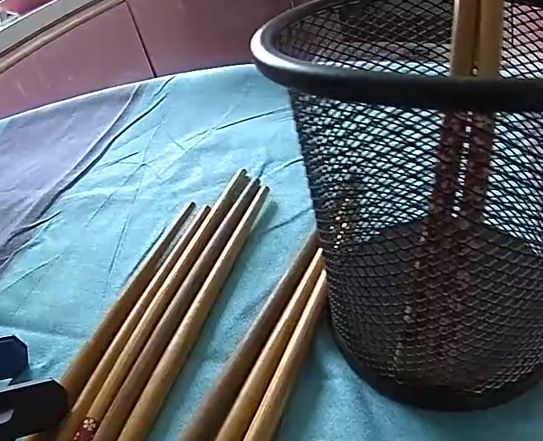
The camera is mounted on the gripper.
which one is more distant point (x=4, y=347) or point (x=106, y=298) point (x=106, y=298)
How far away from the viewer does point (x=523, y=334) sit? 10.6 centimeters
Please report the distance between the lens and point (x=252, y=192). 21.8 centimeters
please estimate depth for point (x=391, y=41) 13.1 centimeters
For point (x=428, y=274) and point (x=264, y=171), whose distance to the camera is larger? point (x=264, y=171)
